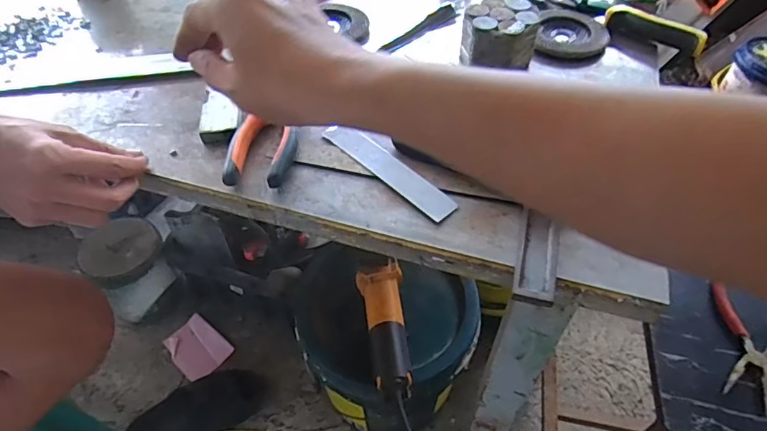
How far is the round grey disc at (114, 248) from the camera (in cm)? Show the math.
Opposite edges: (77, 253), (160, 253)
Actual size ≈ 17.7 cm
Size in pixels = 160 − 77 = 83 px
Focal length ≈ 500 px
Distance = focal length × actual size ÷ size in pixels = 500 × 17.7 ÷ 83 = 106.6 cm
